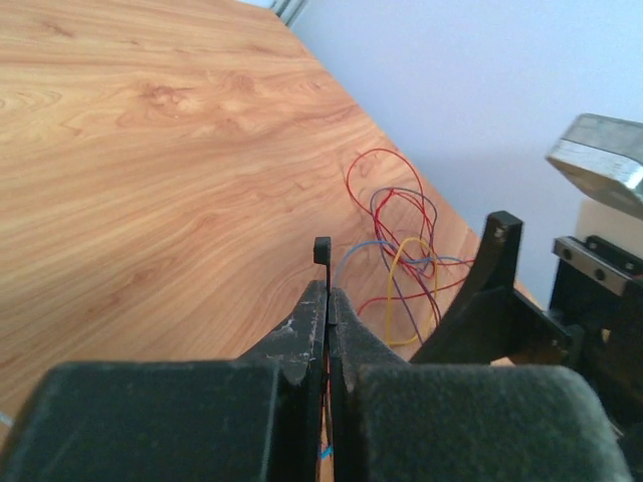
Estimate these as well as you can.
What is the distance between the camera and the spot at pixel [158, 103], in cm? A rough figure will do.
Looks like 28 cm.
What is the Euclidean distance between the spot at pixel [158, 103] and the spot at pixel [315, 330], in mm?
246 mm or so.
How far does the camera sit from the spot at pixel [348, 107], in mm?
Around 550 mm.
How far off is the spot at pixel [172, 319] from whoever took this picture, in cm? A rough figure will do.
Looks like 19 cm.
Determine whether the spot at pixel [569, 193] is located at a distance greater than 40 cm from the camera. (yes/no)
Yes
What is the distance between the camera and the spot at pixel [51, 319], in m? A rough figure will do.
The camera is 0.15 m from the spot at pixel [51, 319].
